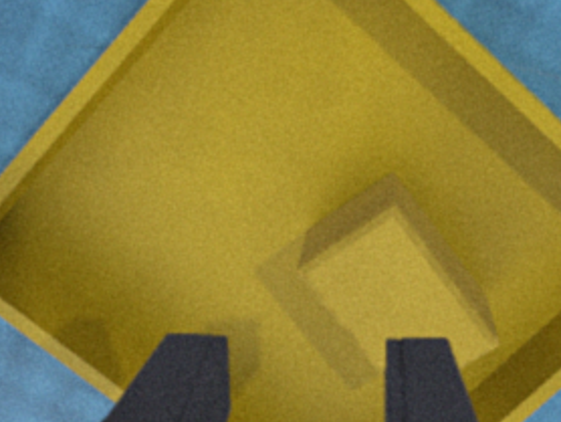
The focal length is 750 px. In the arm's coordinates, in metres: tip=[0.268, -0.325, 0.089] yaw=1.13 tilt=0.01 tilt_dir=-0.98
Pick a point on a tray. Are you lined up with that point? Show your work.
Tray: at (275, 156)
Going straight down, the gripper lands at: (329, 249)
Gap right in the image ≈ -0.014 m
Gap up in the image ≈ 0.012 m
Image right, in the arm's axes = (cos(yaw), sin(yaw)) = (cos(1.13), sin(1.13)) = (0.427, 0.904)
Image up, in the arm's axes = (-sin(yaw), cos(yaw)) = (-0.904, 0.427)
Move = gap right * image right + gap up * image up = -0.014 * (0.427, 0.904) + 0.012 * (-0.904, 0.427) = (-0.017, -0.008) m
Goal = tip + move = (0.268, -0.325) + (-0.017, -0.008) = (0.251, -0.333) m
Length of the move = sqrt((-0.017)^2 + (-0.008)^2) = 0.019 m
Lined up (within 0.02 m)? 0.019 < 0.02, so yes
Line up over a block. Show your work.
Block: at (394, 277)
Going straight down, the gripper lands at: (329, 249)
Gap right in the image ≈ 0.013 m
Gap up in the image ≈ -0.006 m
Image right, in the arm's axes = (cos(yaw), sin(yaw)) = (cos(1.13), sin(1.13)) = (0.427, 0.904)
Image up, in the arm's axes = (-sin(yaw), cos(yaw)) = (-0.904, 0.427)
Move = gap right * image right + gap up * image up = 0.013 * (0.427, 0.904) + (-0.006) * (-0.904, 0.427) = (0.011, 0.009) m
Goal = tip + move = (0.268, -0.325) + (0.011, 0.009) = (0.279, -0.316) m
Length of the move = sqrt(0.011^2 + 0.009^2) = 0.014 m
Already lined up (within 0.02 m)? 0.014 < 0.02, so yes
